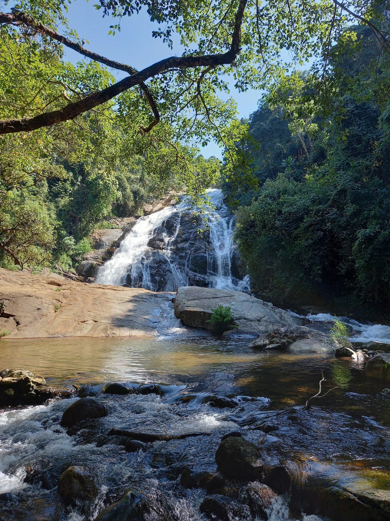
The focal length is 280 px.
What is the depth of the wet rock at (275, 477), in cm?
254.7
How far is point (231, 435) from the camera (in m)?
3.25
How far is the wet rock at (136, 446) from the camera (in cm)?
334.6
